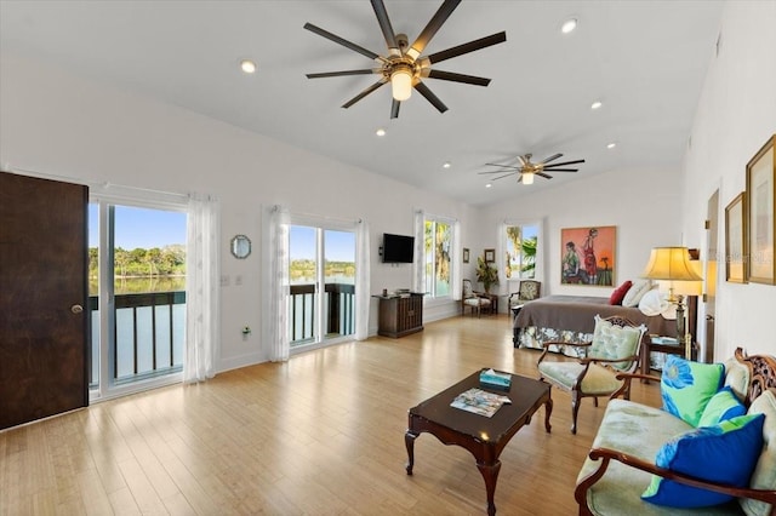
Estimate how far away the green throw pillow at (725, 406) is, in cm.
160.7
